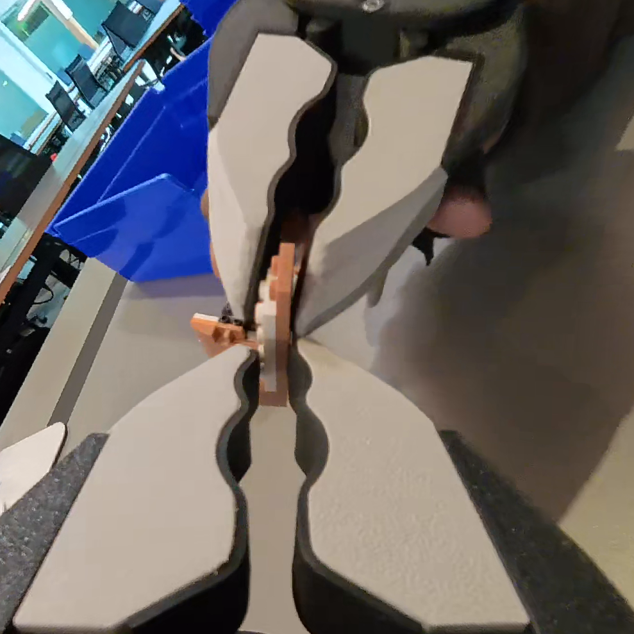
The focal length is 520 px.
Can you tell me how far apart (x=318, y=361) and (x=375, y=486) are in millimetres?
39

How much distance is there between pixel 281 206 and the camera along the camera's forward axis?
143 millimetres

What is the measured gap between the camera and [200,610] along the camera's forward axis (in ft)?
0.206

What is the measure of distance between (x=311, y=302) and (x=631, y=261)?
0.151m

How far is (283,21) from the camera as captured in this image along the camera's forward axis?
174 millimetres

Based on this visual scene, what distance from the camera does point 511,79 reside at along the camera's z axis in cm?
15.7

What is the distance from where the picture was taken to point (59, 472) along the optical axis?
0.262 feet

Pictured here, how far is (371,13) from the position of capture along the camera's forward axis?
0.169m

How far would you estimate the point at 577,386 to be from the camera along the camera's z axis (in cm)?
19.4

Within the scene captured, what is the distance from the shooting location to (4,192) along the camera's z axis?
294.1 centimetres

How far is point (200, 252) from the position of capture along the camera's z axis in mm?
421

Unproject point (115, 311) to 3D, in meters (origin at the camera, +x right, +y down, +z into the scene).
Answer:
(-0.231, -0.002, 0.565)

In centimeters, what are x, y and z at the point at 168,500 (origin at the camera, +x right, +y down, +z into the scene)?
(-2.4, 2.9, 7.6)

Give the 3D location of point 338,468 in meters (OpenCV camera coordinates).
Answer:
(0.003, 0.026, 0.085)
